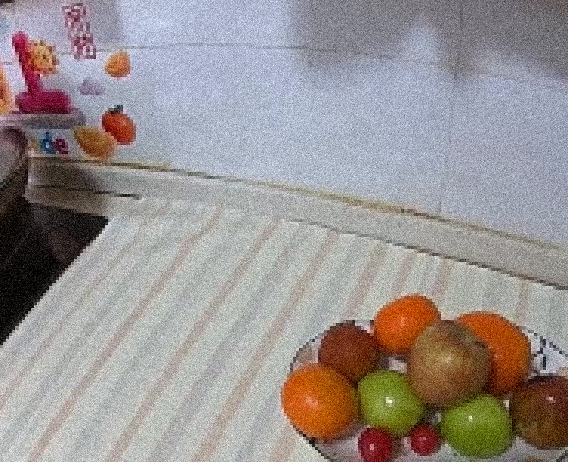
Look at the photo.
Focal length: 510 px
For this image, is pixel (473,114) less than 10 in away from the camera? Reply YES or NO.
NO
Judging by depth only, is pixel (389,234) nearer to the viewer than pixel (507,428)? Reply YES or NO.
NO
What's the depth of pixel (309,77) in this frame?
Close to 21 in.
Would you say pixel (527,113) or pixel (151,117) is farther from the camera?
That would be pixel (151,117).
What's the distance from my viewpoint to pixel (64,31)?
I'd estimate 24 in.
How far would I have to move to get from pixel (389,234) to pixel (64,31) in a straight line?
About 20 in, straight-line.
